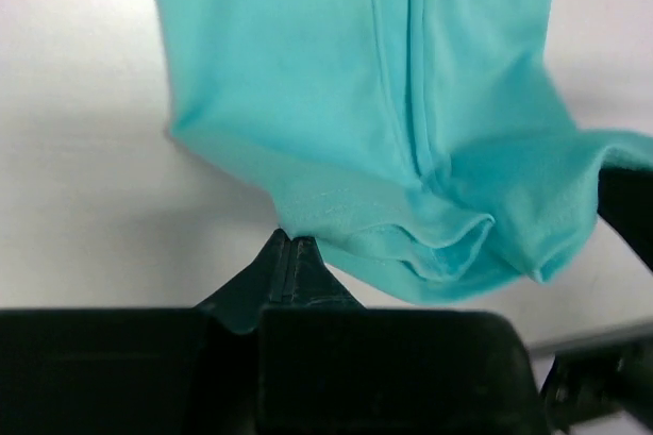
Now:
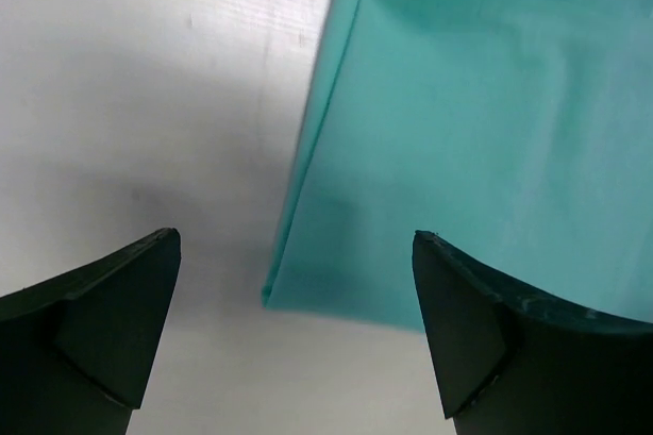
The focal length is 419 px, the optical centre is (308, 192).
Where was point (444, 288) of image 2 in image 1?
on the gripper
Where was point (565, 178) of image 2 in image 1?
out of view
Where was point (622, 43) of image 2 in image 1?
out of view
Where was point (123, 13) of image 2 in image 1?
out of view
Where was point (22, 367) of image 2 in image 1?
on the gripper
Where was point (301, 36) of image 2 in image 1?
out of view
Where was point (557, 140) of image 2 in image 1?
out of view
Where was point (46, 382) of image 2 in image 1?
on the gripper
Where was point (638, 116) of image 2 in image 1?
out of view
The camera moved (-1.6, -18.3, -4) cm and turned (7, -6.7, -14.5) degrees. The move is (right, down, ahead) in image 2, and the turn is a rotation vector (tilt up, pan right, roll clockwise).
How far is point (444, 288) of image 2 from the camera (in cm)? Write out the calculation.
In image 1: it moves with the camera, so can't triangulate
Depth by eye ~ 11.4 cm
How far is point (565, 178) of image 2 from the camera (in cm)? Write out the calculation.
In image 1: out of view, so can't triangulate
Depth by eye ~ 23.1 cm
